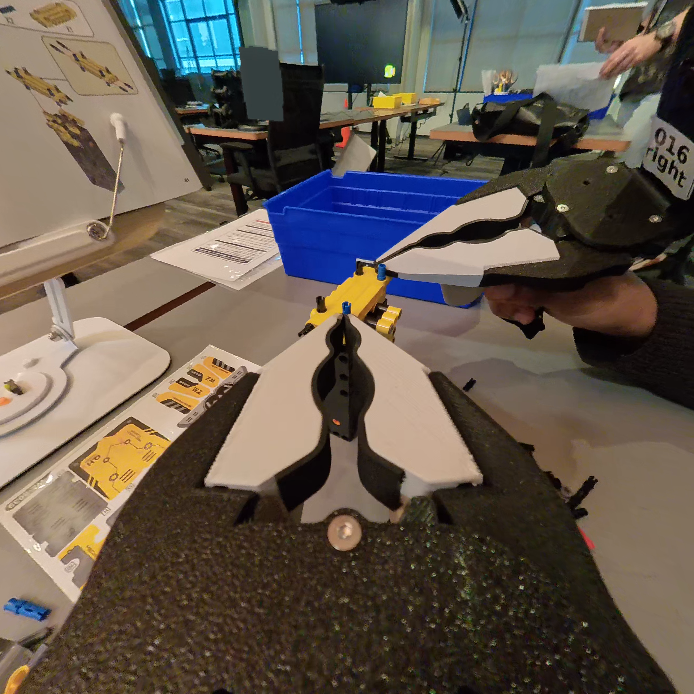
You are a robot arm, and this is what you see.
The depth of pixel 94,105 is 0.204 m.
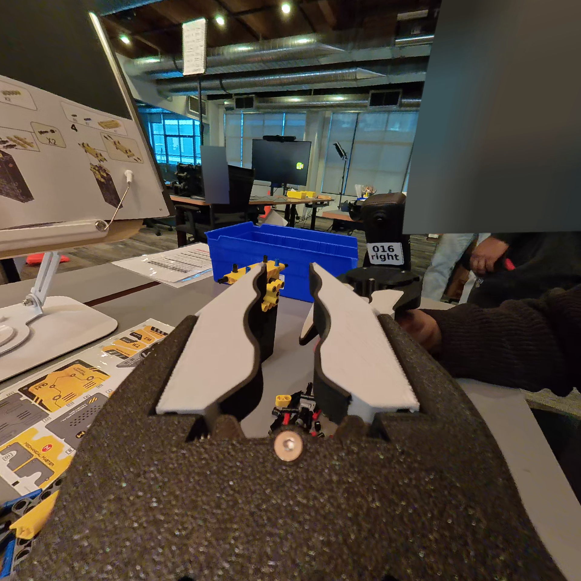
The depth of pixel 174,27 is 4.131 m.
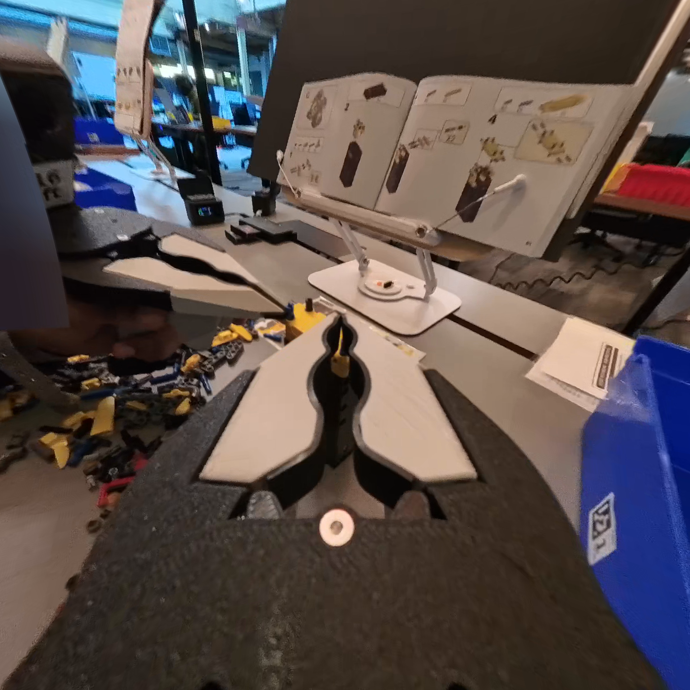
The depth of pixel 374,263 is 0.566 m.
